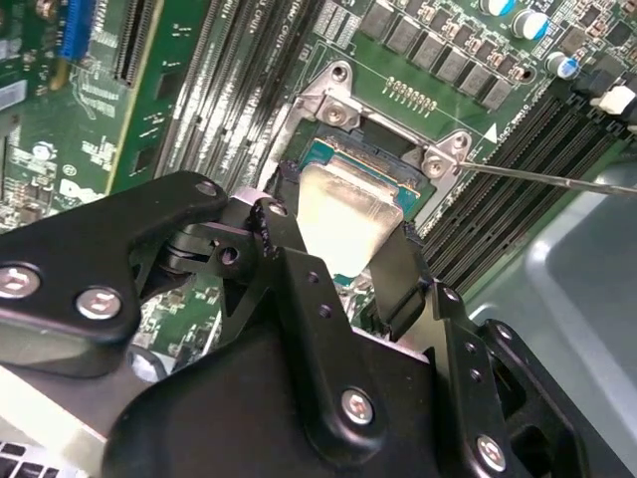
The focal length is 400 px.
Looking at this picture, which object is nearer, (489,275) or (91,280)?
(91,280)

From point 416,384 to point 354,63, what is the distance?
11.0 centimetres

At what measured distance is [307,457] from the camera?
0.058m

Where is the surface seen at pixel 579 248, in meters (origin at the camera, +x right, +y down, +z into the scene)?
(0.113, 0.005, 0.168)

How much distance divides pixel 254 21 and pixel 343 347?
0.114 meters

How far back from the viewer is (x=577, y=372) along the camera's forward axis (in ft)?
0.479

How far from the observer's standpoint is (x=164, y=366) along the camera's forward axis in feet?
0.755

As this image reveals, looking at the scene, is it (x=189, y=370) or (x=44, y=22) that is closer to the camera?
(x=189, y=370)

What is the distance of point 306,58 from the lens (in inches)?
5.52

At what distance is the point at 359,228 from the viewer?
15.0 cm

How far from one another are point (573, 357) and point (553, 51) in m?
0.113

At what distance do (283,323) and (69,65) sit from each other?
0.129 m

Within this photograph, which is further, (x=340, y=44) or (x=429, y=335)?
(x=340, y=44)

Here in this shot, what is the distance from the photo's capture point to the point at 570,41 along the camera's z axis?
0.443ft

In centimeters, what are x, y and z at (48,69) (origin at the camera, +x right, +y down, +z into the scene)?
(-8.7, -5.5, 12.7)

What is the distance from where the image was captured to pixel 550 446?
3.38 inches

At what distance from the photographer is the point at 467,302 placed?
0.208 meters

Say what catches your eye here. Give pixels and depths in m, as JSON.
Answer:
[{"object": "thin metal rod", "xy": [557, 179], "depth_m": 0.115}, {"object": "cpu", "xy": [343, 224], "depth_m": 0.149}]
